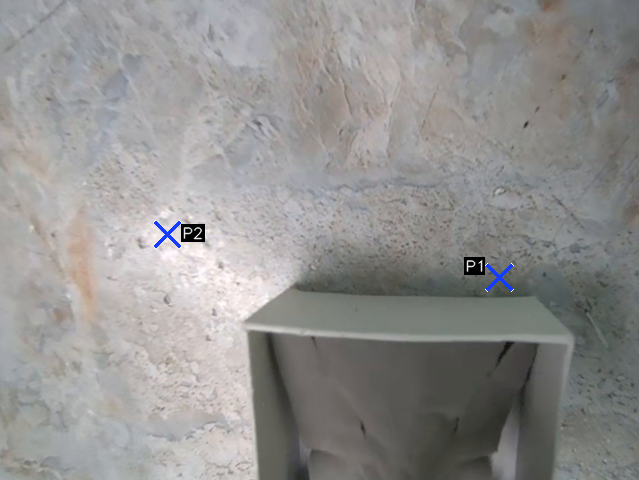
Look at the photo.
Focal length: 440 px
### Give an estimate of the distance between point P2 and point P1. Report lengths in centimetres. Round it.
Around 10 centimetres, point to point.

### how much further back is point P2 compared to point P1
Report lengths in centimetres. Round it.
About 2 centimetres further away.

